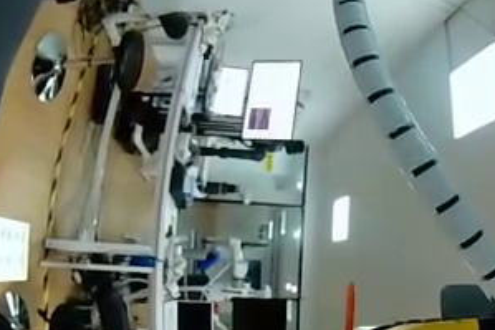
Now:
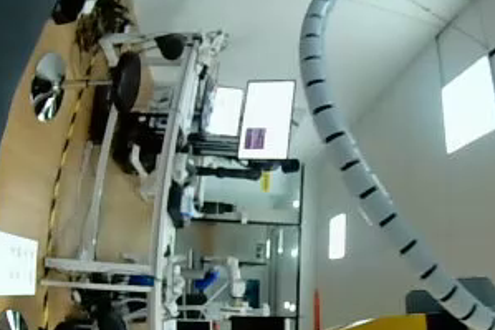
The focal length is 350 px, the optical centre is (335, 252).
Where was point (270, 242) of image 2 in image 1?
[273, 224]
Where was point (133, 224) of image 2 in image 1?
[135, 205]
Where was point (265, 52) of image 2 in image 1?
[271, 32]
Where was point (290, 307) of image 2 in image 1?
[292, 289]
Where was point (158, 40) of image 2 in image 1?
[162, 19]
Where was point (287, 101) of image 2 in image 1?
[292, 82]
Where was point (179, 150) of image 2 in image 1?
[182, 129]
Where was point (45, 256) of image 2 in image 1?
[45, 237]
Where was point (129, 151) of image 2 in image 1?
[132, 131]
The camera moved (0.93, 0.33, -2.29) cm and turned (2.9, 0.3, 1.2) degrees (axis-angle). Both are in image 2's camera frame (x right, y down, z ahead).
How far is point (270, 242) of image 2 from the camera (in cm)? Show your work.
Match in image 1: (273, 224)
Lens distortion: small
Without the rotation = (273, 224) rotated by (-2.9, -0.3, -1.2) degrees = (271, 243)
Shift in x = 271 - 270 = 1 px, too small to triangulate
Depth ≈ 590.5 cm
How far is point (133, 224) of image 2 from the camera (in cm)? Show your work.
Match in image 1: (135, 205)
Lens distortion: too large to triangulate
Depth ≈ 334.5 cm
